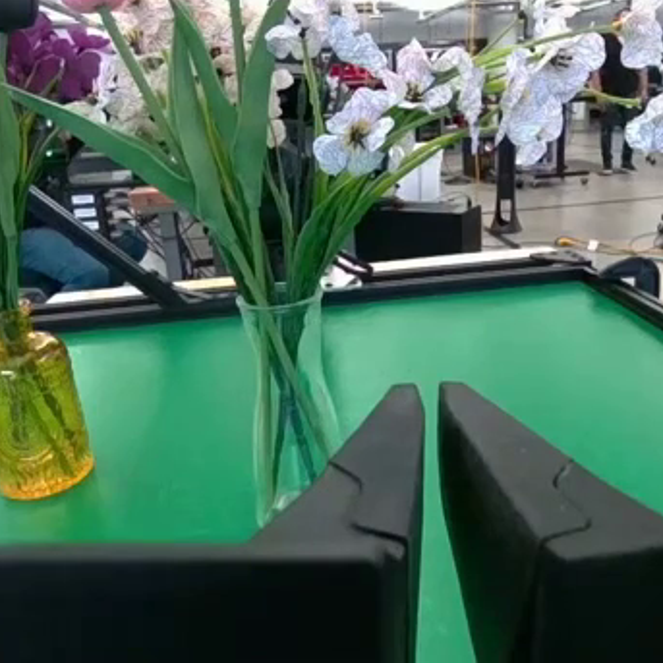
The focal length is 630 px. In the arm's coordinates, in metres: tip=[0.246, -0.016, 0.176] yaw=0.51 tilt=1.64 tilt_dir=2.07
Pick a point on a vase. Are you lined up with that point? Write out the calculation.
Vase: pixel (18, 375)
Where the gripper would land, going straight down: below the picture
Gap right in the picture ~ -0.239 m
Gap up in the picture ~ 0.283 m
Picture right, in the arm's axes = (cos(yaw), sin(yaw)) = (cos(0.51), sin(0.51)) = (0.873, 0.488)
Picture up, in the arm's axes = (-sin(yaw), cos(yaw)) = (-0.488, 0.873)
Move = gap right * picture right + gap up * picture up = -0.239 * (0.873, 0.488) + 0.283 * (-0.488, 0.873) = (-0.347, 0.130) m
Goal = tip + move = (0.246, -0.016) + (-0.347, 0.130) = (-0.101, 0.114) m
Length of the move = sqrt((-0.347)**2 + 0.130**2) = 0.371 m
Lined up (within 0.02 m)? 0.371 >= 0.02, so no
